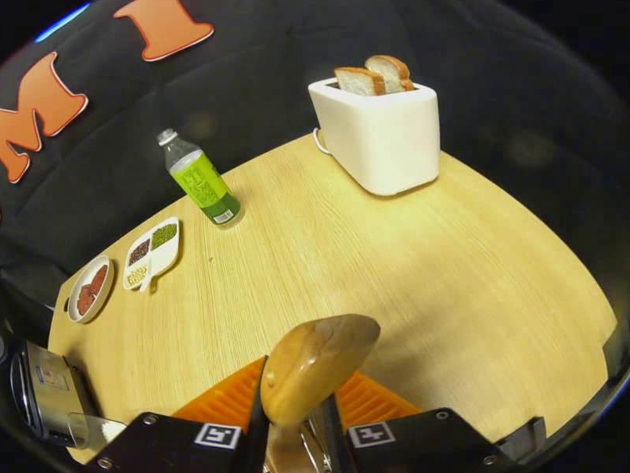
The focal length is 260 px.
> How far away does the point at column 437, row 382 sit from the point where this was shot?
~0.174 m
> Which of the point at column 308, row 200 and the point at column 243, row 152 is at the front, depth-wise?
The point at column 308, row 200
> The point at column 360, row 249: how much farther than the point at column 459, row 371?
~0.136 m
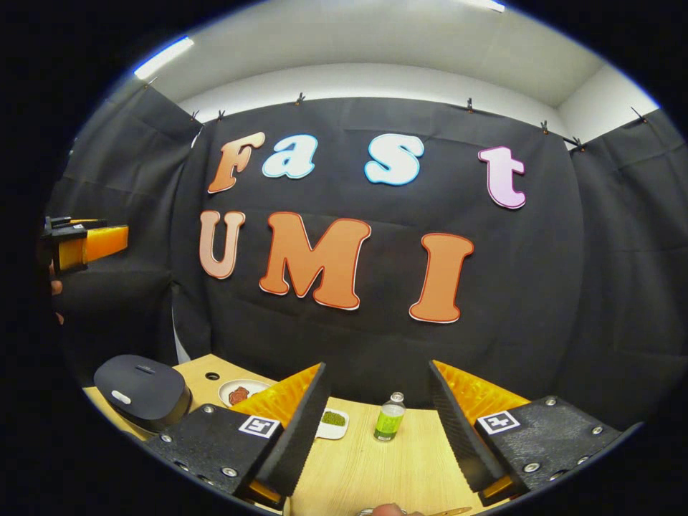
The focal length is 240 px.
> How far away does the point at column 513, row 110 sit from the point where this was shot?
~0.643 m
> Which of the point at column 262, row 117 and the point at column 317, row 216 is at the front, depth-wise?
The point at column 317, row 216
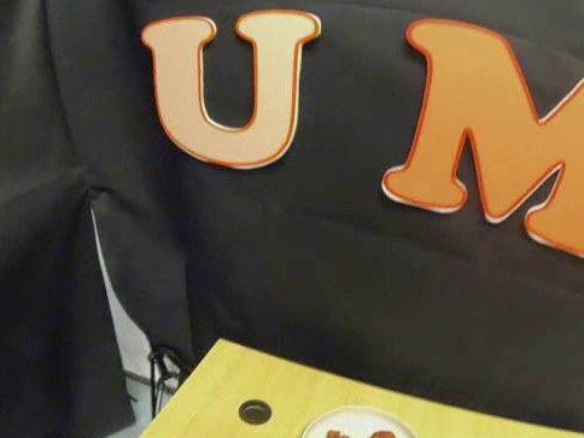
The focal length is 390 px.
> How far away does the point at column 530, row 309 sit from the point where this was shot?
~0.545 m
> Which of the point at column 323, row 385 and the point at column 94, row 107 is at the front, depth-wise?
The point at column 323, row 385
